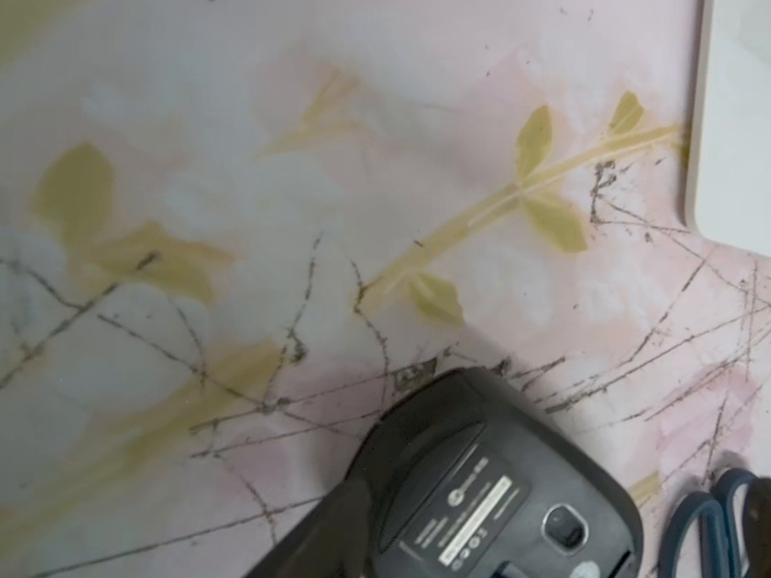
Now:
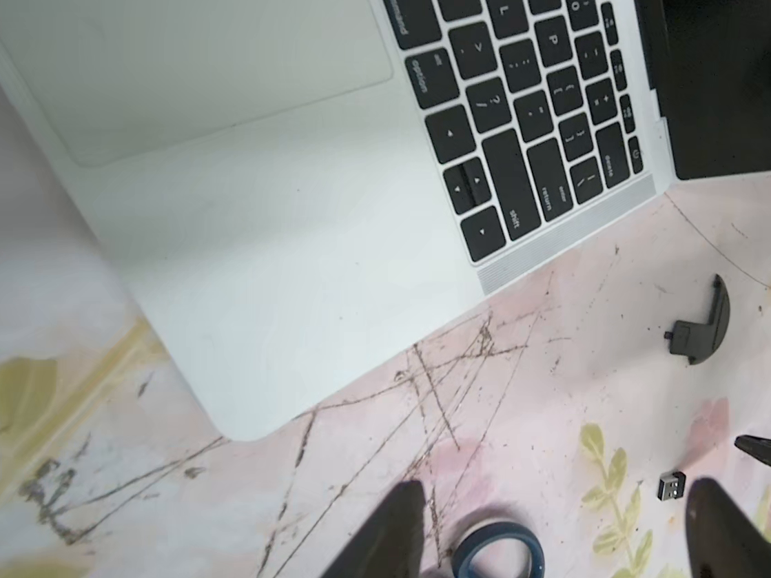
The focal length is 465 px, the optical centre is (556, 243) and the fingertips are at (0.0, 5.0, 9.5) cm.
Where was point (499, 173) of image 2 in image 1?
out of view
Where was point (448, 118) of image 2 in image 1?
out of view
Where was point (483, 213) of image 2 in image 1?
out of view
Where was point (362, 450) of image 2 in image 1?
[709, 319]
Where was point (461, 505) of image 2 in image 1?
[731, 436]
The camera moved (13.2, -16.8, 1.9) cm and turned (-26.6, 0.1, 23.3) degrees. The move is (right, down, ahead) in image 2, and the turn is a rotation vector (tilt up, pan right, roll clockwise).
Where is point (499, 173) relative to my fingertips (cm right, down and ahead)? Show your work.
Same point in image 1: out of view, so can't triangulate
Depth ≈ 18.7 cm
Right of the camera ≈ -2.3 cm
Down from the camera ≈ -2.6 cm
From the fingertips = (right, down, depth) - fingertips = (-2.3, -2.6, 18.7) - (0.0, 5.0, 9.5) = (-2.3, -7.6, 9.2) cm
Would closing now pinch that exact spot? no
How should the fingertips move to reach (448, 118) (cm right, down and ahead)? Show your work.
Same point in image 1: out of view, so can't triangulate
Depth ≈ 17.2 cm
Right of the camera ≈ -4.0 cm
Down from the camera ≈ -4.3 cm
From the fingertips = (right, down, depth) - fingertips = (-4.0, -4.3, 17.2) - (0.0, 5.0, 9.5) = (-4.0, -9.3, 7.7) cm
Would closing now pinch that exact spot? no
